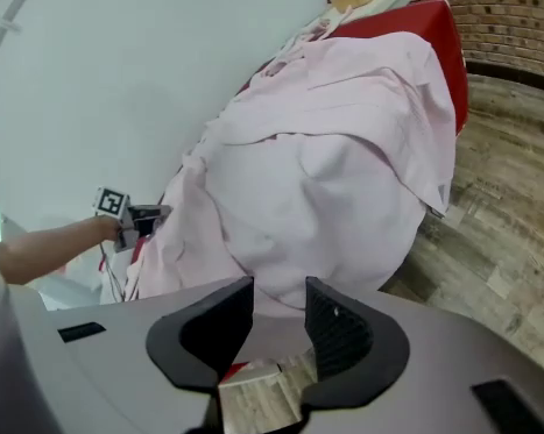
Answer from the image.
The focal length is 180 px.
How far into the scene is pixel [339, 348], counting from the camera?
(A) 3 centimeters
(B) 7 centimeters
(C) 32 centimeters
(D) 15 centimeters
(B)

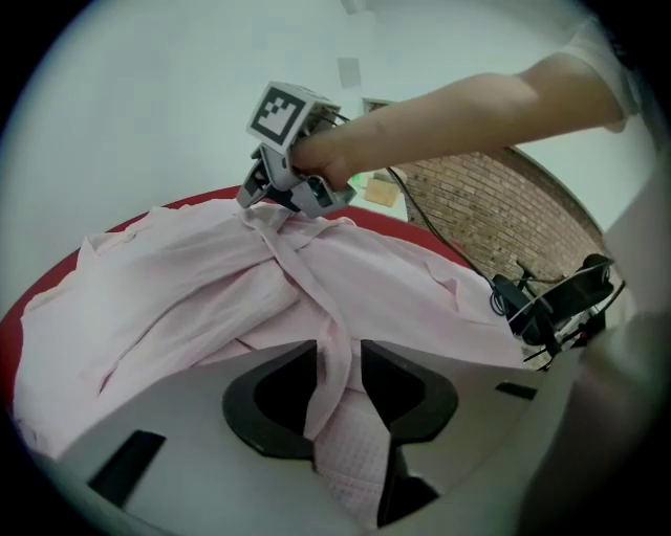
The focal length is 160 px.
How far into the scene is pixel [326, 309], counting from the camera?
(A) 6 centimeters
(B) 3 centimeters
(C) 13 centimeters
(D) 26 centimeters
(C)

